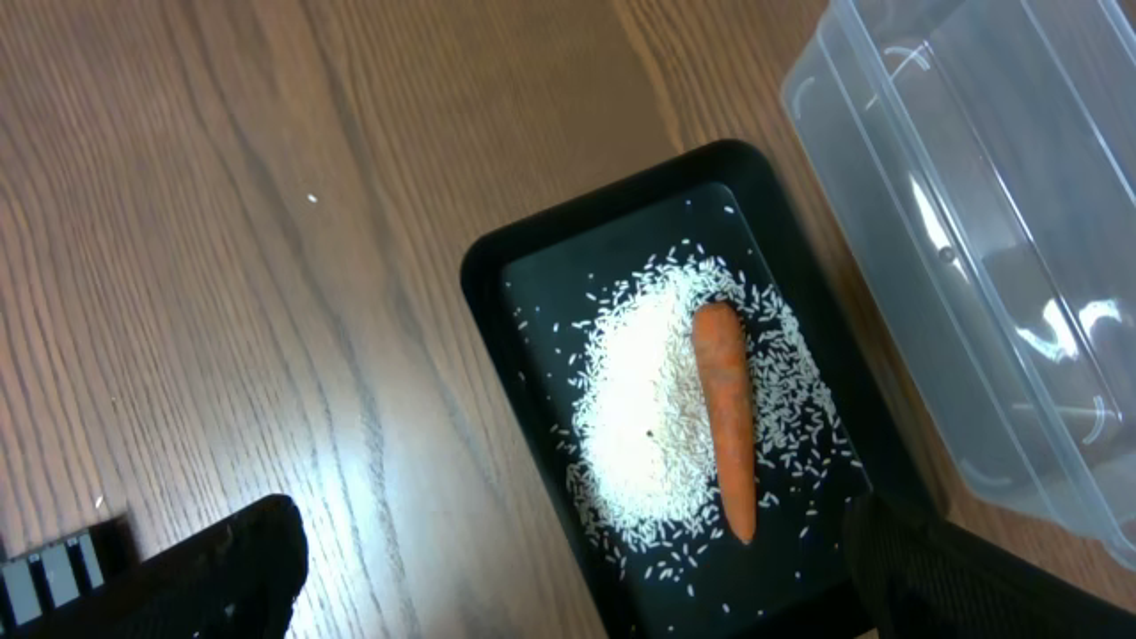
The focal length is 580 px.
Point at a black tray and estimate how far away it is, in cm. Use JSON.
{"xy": [545, 258], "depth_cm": 35.2}
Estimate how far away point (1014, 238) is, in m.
0.369
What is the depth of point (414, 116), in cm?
36.3
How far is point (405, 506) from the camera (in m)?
0.332
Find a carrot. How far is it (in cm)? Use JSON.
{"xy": [719, 338], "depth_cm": 32.6}
